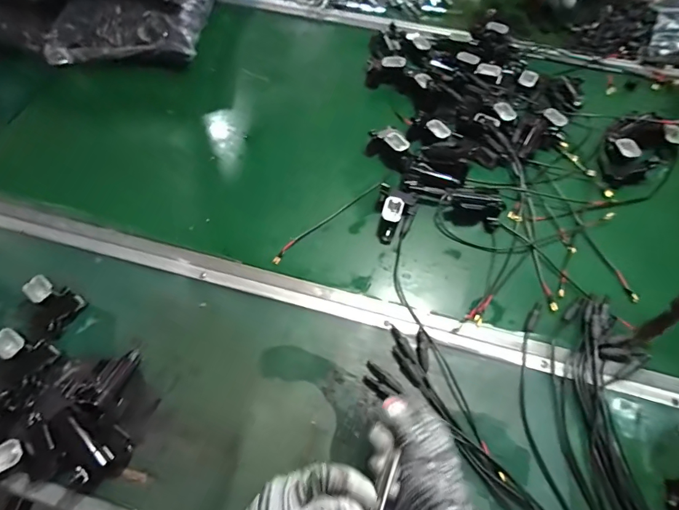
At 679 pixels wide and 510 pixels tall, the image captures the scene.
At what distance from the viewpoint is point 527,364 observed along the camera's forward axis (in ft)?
1.641

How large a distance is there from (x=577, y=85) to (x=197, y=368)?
0.801 meters

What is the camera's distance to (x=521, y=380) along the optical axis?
490mm

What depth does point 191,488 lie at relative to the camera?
43.0 cm

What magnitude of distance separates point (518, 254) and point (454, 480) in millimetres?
350

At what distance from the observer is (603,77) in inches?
30.32

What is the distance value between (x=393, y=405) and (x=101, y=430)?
323 mm

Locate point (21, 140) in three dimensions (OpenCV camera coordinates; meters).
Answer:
(-0.598, -0.215, 0.756)

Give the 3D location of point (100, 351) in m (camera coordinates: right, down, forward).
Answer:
(-0.306, 0.123, 0.516)

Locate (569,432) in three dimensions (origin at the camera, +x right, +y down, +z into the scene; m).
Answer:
(0.264, 0.203, 0.462)

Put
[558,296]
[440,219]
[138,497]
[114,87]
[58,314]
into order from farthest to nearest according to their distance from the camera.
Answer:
[114,87], [440,219], [558,296], [58,314], [138,497]

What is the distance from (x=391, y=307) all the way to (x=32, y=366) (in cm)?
45.3

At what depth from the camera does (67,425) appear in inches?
17.23

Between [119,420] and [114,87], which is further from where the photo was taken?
[114,87]

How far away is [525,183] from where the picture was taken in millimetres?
637

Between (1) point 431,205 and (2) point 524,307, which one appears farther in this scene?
(1) point 431,205

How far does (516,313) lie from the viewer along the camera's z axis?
0.541 metres

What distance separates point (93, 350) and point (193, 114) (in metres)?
0.572

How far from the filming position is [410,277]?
56.7cm

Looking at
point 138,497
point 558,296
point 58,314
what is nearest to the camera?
point 138,497

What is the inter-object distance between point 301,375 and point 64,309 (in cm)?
31.1

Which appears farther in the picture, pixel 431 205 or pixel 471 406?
pixel 431 205

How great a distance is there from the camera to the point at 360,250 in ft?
1.923
